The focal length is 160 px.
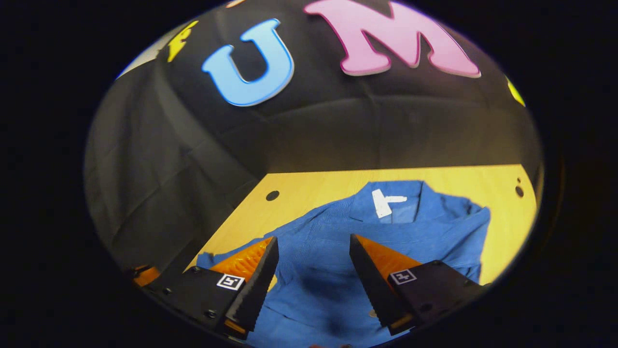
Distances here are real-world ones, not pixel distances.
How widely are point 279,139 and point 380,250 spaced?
493 millimetres

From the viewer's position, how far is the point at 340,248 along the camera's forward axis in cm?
27.9

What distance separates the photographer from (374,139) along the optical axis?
0.40 m

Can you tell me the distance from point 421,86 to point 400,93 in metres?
0.06

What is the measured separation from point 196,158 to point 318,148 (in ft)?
2.10

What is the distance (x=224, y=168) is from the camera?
708mm

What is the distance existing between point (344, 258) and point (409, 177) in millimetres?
314

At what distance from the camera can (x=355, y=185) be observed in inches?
17.69

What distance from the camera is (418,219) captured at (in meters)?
0.26

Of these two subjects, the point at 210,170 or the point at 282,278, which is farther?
the point at 210,170

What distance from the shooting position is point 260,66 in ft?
1.03

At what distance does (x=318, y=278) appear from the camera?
0.23 meters

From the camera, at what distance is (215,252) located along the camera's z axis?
38.3 centimetres

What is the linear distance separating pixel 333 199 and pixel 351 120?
25.5cm

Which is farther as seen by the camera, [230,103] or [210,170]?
[210,170]

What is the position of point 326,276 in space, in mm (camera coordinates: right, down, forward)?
(30, 205, 230)

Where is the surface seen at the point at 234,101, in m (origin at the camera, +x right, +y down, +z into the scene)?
(-0.254, -0.293, 0.418)

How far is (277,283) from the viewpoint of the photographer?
0.805 feet

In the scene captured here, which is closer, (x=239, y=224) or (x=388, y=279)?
(x=388, y=279)

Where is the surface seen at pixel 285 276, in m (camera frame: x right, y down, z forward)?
(-0.051, 0.227, 0.254)

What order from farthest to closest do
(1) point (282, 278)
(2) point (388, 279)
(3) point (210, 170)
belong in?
(3) point (210, 170)
(1) point (282, 278)
(2) point (388, 279)

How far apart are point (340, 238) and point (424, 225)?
185mm

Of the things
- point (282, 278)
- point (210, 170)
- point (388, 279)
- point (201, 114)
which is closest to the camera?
point (388, 279)
